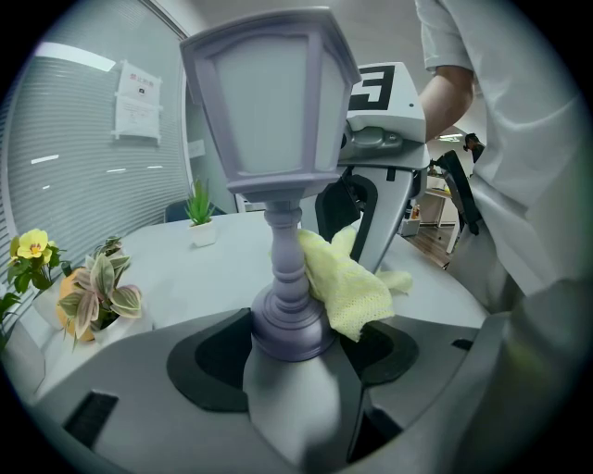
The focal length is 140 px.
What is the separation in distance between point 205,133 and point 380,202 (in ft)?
7.606

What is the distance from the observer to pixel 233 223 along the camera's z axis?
0.385 m

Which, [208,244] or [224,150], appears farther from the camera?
[208,244]

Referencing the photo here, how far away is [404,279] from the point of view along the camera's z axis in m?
0.126

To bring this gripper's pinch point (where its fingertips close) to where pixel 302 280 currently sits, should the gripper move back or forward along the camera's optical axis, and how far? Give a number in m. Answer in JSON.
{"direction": "back", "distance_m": 0.035}

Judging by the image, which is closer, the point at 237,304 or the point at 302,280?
the point at 302,280

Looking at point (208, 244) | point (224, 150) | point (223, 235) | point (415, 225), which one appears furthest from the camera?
point (415, 225)

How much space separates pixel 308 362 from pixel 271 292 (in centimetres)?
5.9

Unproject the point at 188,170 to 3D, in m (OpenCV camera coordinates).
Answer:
(-0.862, -0.541, 0.890)

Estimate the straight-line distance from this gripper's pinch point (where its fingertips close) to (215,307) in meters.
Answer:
0.096

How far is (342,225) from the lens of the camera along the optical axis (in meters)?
0.138

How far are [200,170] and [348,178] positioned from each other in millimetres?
2196

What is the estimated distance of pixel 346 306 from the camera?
70 mm

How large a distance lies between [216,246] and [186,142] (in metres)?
1.197

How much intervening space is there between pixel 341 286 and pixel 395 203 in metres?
0.071

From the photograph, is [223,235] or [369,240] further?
[223,235]

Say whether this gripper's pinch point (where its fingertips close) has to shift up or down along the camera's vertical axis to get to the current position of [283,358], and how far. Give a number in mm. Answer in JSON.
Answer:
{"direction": "down", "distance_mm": 31}

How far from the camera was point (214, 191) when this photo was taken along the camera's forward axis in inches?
69.94

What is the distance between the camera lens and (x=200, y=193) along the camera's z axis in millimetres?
232

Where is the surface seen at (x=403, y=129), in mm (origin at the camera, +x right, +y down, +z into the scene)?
(81, -83, 74)

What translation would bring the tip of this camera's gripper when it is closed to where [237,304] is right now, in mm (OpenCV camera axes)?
(-69, 16, 22)

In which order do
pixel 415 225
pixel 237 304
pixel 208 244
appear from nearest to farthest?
pixel 237 304 → pixel 208 244 → pixel 415 225

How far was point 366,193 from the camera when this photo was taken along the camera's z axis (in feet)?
0.346

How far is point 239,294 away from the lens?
144 millimetres

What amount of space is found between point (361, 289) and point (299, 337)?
0.047 meters

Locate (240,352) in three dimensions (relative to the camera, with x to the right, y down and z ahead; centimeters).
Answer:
(-3.4, 6.9, 6.7)

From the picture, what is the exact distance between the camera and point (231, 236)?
0.297 metres
